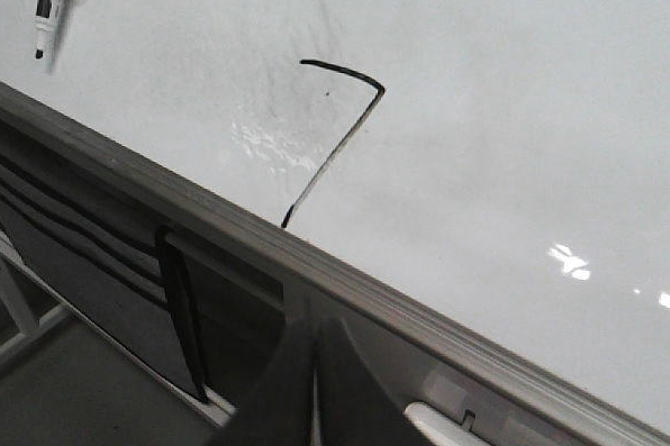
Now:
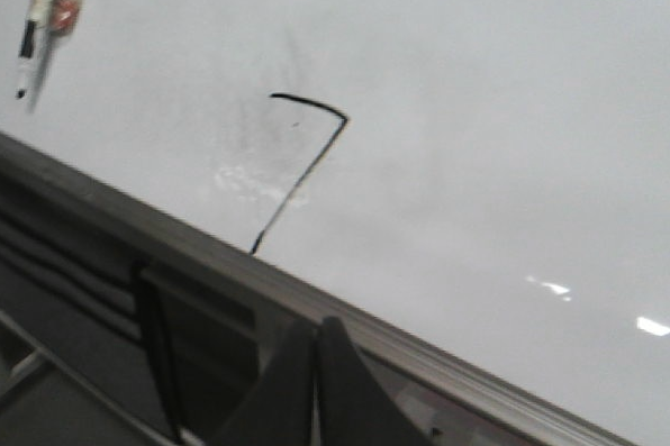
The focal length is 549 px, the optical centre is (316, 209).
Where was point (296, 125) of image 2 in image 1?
[328, 94]
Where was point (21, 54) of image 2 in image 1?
[39, 12]
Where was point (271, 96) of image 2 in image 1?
[301, 62]
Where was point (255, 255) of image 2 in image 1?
[286, 229]
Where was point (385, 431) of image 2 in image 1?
on the gripper
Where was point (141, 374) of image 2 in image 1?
[166, 334]
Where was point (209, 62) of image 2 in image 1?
[235, 23]
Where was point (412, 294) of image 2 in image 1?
[449, 276]
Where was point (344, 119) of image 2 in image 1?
[380, 89]
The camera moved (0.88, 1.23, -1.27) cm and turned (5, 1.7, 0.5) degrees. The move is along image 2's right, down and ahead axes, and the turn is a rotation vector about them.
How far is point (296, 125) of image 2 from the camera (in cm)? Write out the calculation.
In image 1: (328, 94)
Lens distortion: small
With the camera's turn undone = (328, 94) rotated by (-5, -1.7, -0.5) degrees = (311, 143)
Parallax in y = 143 − 125 = 18 px
Pixels from centre = 143 − 209 = -66 px
Depth = (focal length × move down − pixels from centre × move ahead) / parallax = (549 × 1.23 − (-66) × (-1.27)) / 18 = (675.27 − 83.82) / 18 = 591.45 / 18 = 32.9 cm
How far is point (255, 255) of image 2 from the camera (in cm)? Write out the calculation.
In image 1: (286, 229)
Lens distortion: small
With the camera's turn undone = (286, 229) rotated by (-5, -1.7, -0.5) degrees = (270, 278)
Parallax in y = 278 − 255 = 23 px
Pixels from centre = 278 − 209 = 69 px
Depth = (focal length × move down − pixels from centre × move ahead) / parallax = (549 × 1.23 − 69 × (-1.27)) / 23 = (675.27 − (-87.63)) / 23 = 762.9 / 23 = 33.2 cm
